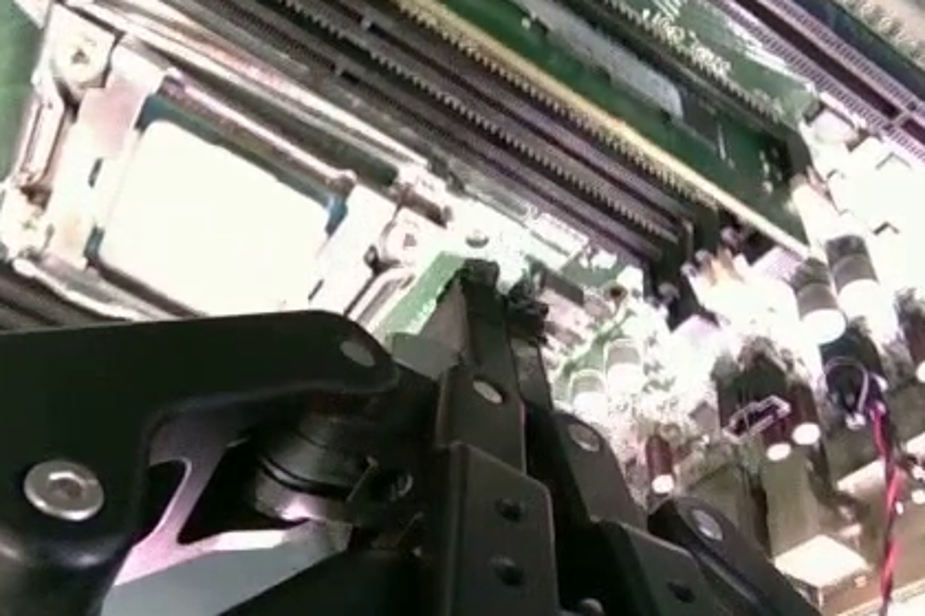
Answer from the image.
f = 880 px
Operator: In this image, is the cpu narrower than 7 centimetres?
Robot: Yes
